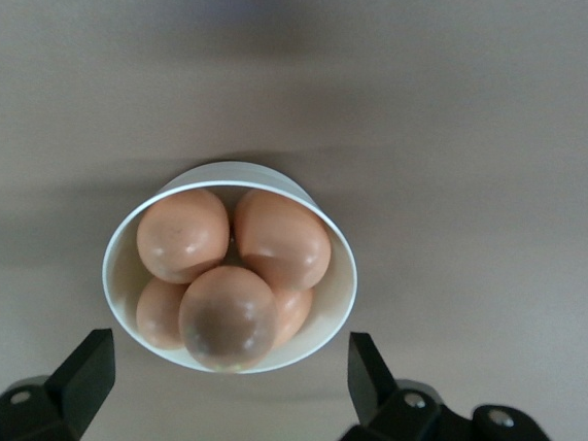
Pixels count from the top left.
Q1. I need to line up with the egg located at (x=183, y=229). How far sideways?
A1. left: 22 mm

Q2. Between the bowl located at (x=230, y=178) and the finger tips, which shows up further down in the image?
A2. the finger tips

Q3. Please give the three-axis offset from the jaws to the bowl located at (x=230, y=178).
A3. left: 2 mm / up: 66 mm / forward: 12 mm

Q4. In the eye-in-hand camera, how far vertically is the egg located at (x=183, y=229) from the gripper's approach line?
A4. up: 44 mm

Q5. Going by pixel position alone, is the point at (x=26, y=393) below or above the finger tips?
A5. below

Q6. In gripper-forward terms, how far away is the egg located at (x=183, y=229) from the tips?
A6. 12 mm

